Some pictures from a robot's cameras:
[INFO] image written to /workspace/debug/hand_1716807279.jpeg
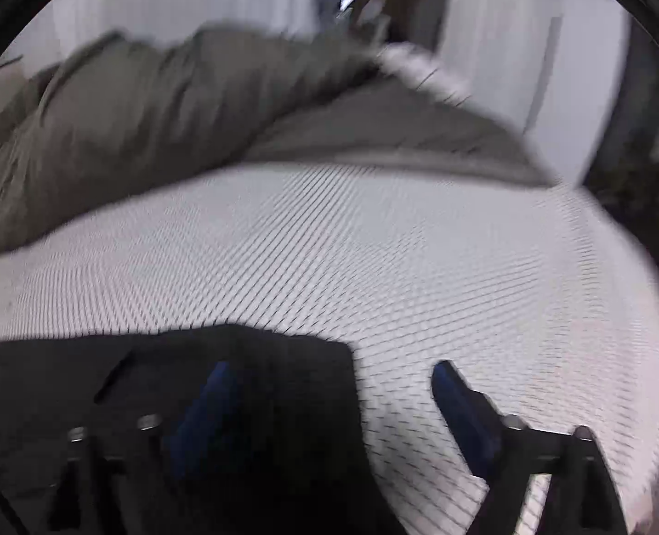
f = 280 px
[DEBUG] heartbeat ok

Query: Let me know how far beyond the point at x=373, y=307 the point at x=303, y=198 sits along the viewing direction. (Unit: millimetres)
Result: 122 mm
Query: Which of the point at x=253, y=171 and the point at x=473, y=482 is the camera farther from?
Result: the point at x=253, y=171
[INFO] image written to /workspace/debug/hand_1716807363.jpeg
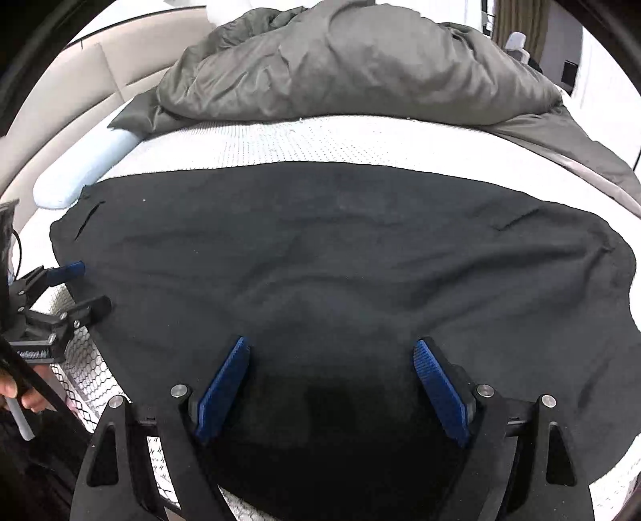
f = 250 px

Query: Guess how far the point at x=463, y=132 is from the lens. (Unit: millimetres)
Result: 371 mm
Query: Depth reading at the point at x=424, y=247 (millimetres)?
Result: 182 mm
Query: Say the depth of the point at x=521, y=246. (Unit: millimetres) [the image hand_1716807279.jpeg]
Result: 304 mm
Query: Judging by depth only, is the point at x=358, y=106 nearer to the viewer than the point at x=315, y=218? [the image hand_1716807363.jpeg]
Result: no
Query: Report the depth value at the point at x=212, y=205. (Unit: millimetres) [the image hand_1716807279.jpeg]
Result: 357 mm
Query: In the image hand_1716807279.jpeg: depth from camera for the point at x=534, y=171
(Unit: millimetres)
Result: 399 mm
